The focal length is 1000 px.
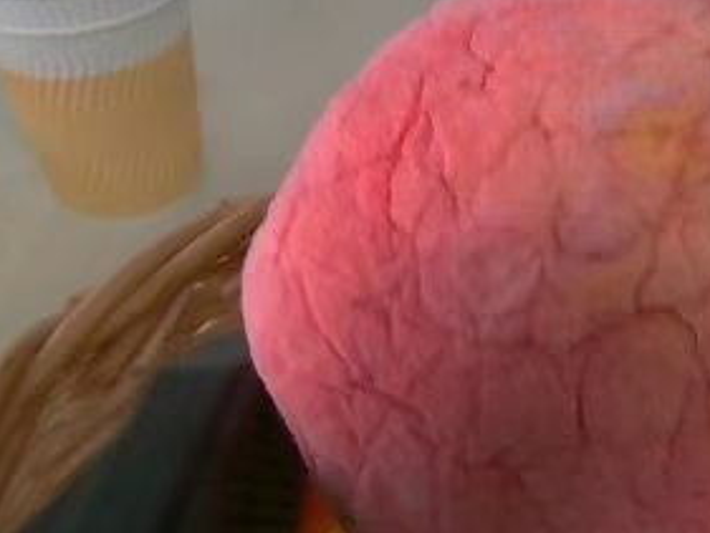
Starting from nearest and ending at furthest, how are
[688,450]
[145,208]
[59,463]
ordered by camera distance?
[688,450] < [59,463] < [145,208]

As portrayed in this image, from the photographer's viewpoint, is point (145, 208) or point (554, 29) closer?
point (554, 29)

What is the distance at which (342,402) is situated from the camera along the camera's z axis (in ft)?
0.247

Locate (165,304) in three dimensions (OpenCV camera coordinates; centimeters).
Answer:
(-3.8, 0.8, 21.4)

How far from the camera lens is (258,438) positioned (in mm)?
80

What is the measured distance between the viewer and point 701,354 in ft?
0.216

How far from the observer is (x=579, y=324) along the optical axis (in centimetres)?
6.7

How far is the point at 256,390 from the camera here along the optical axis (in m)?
0.080

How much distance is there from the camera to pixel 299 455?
0.088 meters

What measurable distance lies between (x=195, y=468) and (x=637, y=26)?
0.045 meters

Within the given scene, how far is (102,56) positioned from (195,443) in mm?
289

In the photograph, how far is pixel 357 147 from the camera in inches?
2.95

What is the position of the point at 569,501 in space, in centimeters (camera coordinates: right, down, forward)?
(1.5, 1.7, 7.1)

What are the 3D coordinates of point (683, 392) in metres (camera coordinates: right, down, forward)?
(0.023, 0.009, 0.067)

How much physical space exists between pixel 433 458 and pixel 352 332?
11mm

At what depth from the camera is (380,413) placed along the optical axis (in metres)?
0.074

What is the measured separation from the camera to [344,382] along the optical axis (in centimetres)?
7.5

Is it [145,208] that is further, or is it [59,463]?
[145,208]

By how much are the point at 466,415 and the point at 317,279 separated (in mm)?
15

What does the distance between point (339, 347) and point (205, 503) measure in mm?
14

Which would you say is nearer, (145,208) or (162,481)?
(162,481)

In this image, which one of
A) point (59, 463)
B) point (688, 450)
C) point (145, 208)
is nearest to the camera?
point (688, 450)
